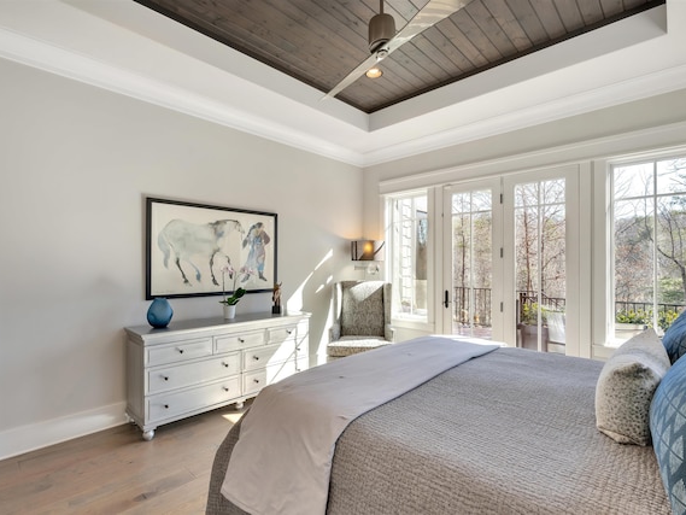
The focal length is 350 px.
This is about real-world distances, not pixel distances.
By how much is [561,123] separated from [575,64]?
0.74 meters

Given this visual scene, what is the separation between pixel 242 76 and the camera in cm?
288

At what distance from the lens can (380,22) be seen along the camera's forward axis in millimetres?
1851

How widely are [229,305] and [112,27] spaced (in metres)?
2.17

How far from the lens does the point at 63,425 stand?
2.54 m

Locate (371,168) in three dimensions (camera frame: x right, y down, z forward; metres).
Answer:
(0.39, -1.21, 4.83)

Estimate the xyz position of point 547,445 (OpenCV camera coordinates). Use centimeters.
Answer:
(63, 58, 109)

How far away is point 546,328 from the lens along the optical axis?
11.0ft

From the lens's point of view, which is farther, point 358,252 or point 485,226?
point 358,252

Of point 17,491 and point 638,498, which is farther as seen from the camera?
point 17,491

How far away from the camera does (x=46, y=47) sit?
8.05 ft

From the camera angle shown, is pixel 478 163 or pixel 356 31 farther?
pixel 478 163

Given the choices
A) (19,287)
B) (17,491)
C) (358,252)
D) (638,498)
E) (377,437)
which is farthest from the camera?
(358,252)

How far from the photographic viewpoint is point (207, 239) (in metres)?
3.32

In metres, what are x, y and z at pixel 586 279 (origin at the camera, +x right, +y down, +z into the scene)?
(2.14, 0.19, 3.11)

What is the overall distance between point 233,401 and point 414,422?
7.41 ft

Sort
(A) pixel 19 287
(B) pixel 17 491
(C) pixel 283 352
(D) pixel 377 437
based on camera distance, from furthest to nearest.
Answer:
(C) pixel 283 352
(A) pixel 19 287
(B) pixel 17 491
(D) pixel 377 437

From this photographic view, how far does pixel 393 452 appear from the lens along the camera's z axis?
1108 millimetres

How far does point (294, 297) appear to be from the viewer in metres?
4.07

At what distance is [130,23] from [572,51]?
309 centimetres

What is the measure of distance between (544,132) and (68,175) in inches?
159

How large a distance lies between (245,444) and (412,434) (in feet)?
2.37

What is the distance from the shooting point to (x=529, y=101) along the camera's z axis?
320 cm
